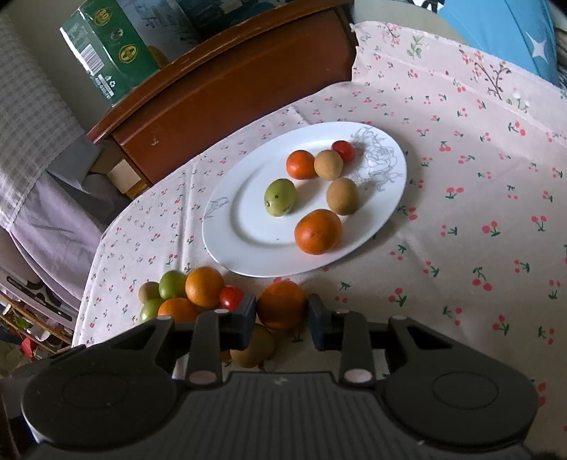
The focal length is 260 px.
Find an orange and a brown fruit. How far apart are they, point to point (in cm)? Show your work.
Orange: pixel (318, 234), depth ≈ 16.5 cm
Brown fruit: pixel (341, 192), depth ≈ 18.9 cm
Gap across the image ≈ 3.8 cm
Depth gap = 18.9 - 16.5 = 2.4 cm
Total distance = sqrt(gap across the image^2 + depth gap^2) = sqrt(3.8^2 + 2.4^2) = 4.5 cm
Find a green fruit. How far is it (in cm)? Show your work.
Location: (280, 194)
Edge pixels: (280, 178), (280, 216)
Size in the image = 216 - 178 = 38 px
Physical size ≈ 3.3 cm
Distance from the camera = focal length * physical size / size in the image = 260 * 3.3 / 38 = 22.6 cm
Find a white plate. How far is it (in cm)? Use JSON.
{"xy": [248, 241], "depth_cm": 22.8}
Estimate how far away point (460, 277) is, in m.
0.131
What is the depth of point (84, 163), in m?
0.518
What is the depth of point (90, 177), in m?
0.515
